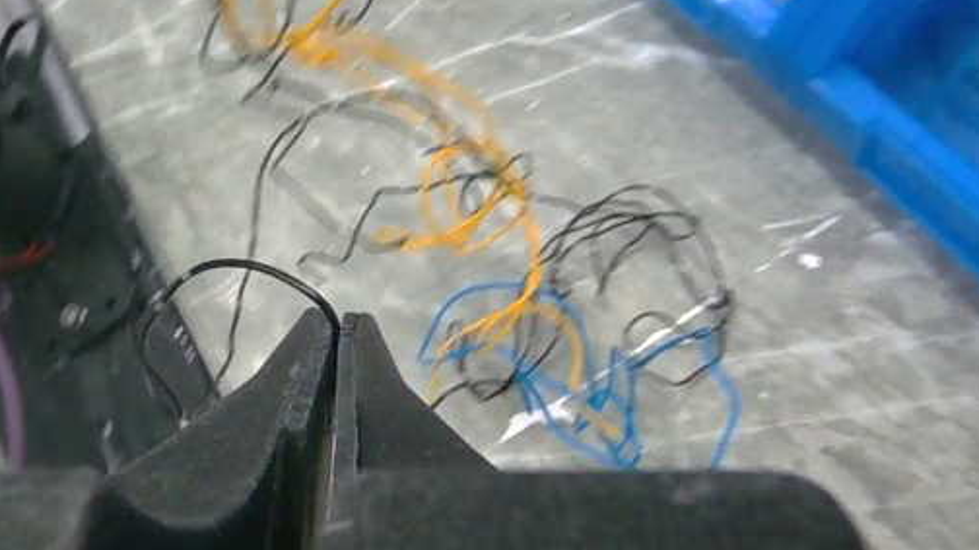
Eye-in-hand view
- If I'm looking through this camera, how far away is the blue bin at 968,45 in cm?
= 35.6
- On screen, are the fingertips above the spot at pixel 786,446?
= yes
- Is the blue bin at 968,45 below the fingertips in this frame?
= no
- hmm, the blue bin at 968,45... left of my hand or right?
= right
